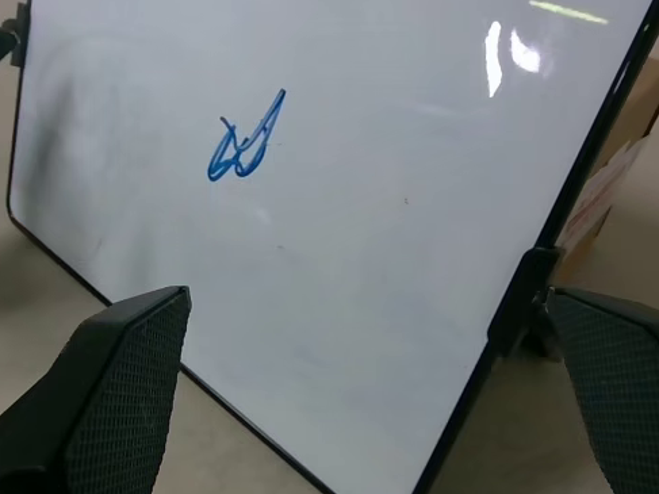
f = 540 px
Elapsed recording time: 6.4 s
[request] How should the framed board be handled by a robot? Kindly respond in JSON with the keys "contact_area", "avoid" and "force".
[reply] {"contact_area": "the dark frame along the edge", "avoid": "rubbing the drawn mark or scratching the glossy surface", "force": "gentle and steady"}
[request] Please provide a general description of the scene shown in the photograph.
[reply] A white, glossy board with a dark frame fills most of the view and appears tilted relative to the camera. It bears a small blue hand-drawn mark and reflects bright light near the top. Dark textured gripper fingers are visible at the lower left and right, and part of what appears to be a cardboard box can be seen at the right.
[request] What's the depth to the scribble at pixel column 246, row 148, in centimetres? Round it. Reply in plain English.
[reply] 21cm from the camera.
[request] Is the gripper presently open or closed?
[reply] The gripper is open.
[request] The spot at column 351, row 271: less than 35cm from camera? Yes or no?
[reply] yes
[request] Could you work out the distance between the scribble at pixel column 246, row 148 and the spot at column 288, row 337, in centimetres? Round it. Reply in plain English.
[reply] It's about 7cm.
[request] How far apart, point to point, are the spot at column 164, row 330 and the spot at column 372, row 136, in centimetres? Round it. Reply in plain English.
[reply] It's about 11cm.
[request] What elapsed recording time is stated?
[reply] 6.4 seconds
